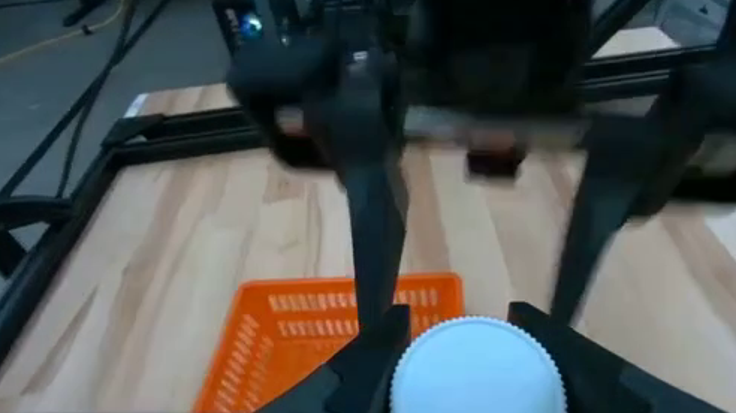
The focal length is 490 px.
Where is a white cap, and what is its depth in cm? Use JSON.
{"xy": [479, 400], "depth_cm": 7.1}
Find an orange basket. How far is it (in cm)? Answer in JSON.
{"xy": [292, 316], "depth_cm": 34.5}
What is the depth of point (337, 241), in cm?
43.6
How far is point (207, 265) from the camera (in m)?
0.430
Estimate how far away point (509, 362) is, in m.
0.074
